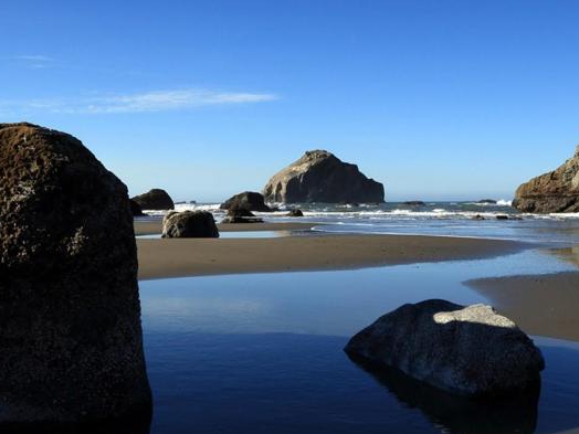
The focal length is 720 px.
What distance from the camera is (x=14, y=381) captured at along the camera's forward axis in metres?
5.88

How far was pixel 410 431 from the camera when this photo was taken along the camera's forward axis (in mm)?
5763

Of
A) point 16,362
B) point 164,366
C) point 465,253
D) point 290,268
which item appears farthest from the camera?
point 465,253

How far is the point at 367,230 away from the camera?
35.2 m

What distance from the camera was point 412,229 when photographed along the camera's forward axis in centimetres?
3615

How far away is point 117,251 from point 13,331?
1.01 m

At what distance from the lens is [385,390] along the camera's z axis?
6867 mm

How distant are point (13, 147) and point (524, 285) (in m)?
10.3

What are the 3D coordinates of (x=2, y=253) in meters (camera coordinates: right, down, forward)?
(-2.23, 0.28, 5.77)

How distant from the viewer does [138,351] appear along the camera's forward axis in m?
6.33

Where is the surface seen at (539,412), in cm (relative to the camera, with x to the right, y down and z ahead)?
(217, 170, 621)

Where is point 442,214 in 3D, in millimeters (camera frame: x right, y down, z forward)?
(12704, -181, 59108)

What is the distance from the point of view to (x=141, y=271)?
1660 cm

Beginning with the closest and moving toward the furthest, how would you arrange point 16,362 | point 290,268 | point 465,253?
point 16,362 < point 290,268 < point 465,253

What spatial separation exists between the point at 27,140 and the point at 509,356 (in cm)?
474

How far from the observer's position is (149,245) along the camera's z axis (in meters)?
23.8

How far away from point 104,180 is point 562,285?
32.8ft

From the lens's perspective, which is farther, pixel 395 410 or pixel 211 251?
pixel 211 251

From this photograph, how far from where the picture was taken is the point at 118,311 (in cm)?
615

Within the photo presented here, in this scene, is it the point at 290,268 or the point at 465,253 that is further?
the point at 465,253

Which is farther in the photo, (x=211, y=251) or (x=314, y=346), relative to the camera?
(x=211, y=251)

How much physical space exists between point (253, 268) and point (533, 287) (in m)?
6.65

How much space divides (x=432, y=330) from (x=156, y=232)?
27498 millimetres
